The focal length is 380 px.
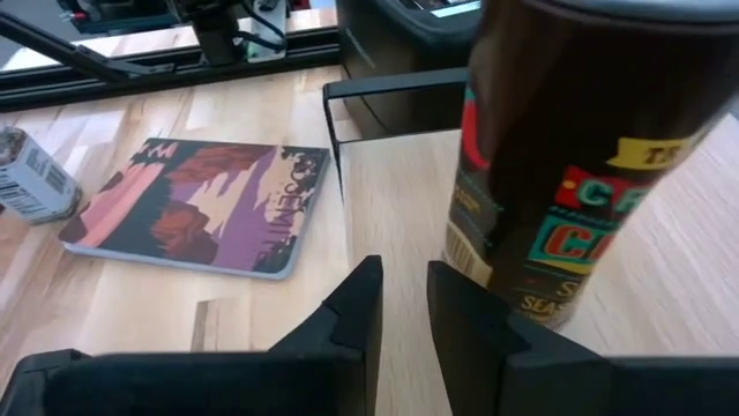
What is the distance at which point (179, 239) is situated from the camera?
0.332 metres

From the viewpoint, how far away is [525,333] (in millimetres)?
64

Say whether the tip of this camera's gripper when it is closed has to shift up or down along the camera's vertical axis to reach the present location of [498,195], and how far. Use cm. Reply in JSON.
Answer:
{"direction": "up", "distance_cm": 2.2}

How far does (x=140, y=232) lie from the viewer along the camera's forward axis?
33.8cm

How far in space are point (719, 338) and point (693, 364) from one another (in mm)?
119

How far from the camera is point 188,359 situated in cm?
3.5

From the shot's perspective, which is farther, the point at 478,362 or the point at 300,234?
the point at 300,234

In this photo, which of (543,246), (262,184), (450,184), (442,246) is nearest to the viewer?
(543,246)

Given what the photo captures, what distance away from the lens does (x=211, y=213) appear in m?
0.350

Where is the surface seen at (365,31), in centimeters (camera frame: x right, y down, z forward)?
(-0.5, -14.9, 30.8)

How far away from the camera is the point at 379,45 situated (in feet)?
0.958

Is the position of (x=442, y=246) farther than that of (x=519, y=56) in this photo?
Yes

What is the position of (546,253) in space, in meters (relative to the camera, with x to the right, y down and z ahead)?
(0.039, 0.010, 0.084)

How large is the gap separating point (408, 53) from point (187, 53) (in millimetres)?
401

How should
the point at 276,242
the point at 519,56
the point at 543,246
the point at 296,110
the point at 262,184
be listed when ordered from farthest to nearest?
the point at 296,110, the point at 262,184, the point at 276,242, the point at 543,246, the point at 519,56

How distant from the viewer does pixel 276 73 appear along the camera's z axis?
0.509 metres

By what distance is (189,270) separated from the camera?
0.320m

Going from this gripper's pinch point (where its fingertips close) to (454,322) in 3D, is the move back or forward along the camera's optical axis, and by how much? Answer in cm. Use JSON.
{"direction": "back", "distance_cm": 2.8}

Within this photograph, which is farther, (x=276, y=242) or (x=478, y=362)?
(x=276, y=242)

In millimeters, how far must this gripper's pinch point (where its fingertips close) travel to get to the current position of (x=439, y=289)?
19

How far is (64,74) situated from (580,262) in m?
0.664

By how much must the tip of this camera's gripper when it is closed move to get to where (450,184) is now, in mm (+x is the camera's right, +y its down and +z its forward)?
(25, -30, 58)

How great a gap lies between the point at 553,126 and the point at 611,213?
0.024 m

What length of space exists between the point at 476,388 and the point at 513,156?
45 mm

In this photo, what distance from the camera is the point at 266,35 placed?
0.512 metres

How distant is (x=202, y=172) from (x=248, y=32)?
224 millimetres

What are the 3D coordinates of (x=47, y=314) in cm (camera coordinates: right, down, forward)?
(-26.6, 8.5, 30.4)
